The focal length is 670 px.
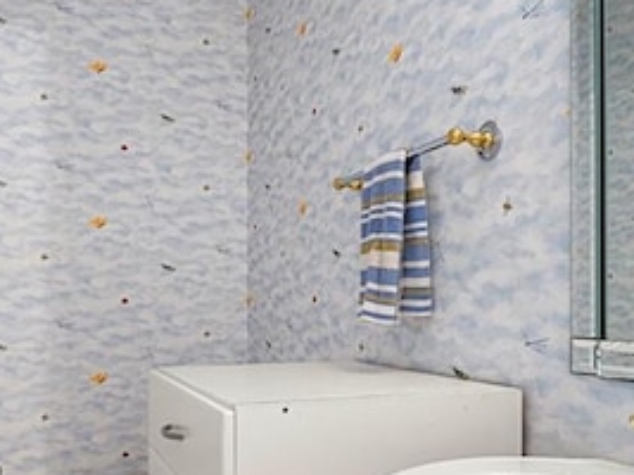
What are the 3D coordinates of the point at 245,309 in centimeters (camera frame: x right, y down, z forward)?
(-26, 28, 244)

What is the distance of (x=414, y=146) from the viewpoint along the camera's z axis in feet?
4.91

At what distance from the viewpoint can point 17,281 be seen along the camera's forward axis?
2.15 meters

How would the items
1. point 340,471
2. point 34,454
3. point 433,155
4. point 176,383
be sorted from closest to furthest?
point 340,471, point 176,383, point 433,155, point 34,454

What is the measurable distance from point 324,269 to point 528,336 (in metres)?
0.80

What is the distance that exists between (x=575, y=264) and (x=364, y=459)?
1.46 feet

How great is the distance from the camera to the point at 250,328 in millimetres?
2395

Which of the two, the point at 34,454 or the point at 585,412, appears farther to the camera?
the point at 34,454

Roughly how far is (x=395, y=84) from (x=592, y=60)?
58cm

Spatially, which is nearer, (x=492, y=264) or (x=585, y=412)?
(x=585, y=412)

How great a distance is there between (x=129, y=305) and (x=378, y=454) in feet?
4.93

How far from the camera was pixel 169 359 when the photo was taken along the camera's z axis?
2319 mm

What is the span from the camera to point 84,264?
88.2 inches

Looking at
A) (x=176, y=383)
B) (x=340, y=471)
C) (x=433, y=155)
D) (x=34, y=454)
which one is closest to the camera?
(x=340, y=471)

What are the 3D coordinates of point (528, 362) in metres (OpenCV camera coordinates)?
(0.36, 0.22, 1.13)

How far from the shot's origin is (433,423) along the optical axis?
1.03 metres

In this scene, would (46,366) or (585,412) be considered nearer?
(585,412)

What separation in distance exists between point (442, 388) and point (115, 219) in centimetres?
152

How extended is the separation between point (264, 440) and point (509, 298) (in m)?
0.53

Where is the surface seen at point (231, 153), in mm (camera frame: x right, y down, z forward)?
(-314, -296, 2487)

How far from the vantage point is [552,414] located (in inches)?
42.2

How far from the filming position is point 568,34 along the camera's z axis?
43.7 inches

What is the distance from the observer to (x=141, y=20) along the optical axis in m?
2.41
